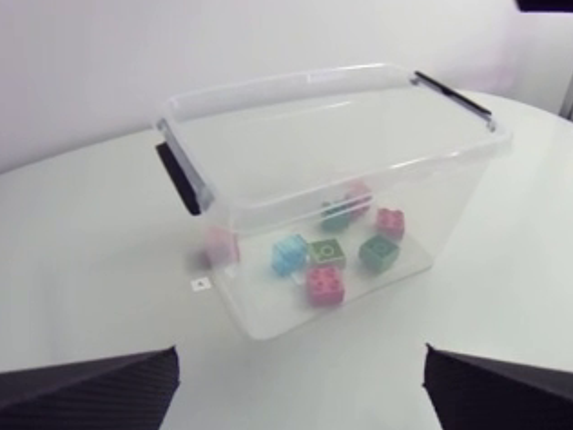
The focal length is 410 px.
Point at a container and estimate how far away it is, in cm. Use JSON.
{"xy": [327, 162], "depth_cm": 44.0}
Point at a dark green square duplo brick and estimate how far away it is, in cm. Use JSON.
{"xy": [379, 249], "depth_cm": 35.9}
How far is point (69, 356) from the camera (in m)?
0.341
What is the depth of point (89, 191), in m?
0.521
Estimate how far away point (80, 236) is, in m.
0.456
